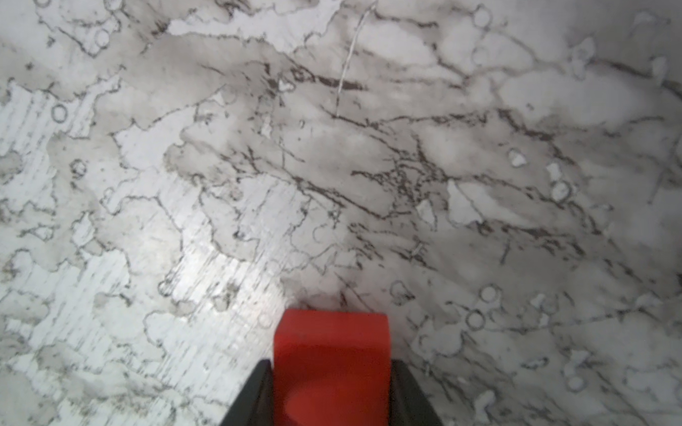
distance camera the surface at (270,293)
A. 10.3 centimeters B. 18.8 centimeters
A.
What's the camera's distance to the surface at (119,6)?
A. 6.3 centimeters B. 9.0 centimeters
B.
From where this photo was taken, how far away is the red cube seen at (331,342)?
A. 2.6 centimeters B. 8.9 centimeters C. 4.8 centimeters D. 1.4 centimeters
B.
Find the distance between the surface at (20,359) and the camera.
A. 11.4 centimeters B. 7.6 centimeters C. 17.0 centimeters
A.
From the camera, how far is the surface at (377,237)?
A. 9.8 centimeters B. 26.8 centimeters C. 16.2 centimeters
A.
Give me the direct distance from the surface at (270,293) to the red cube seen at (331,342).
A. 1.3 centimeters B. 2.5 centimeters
B.
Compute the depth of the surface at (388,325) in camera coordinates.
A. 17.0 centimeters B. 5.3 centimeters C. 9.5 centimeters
C.
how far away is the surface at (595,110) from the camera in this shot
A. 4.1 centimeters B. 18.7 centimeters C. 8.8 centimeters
C.
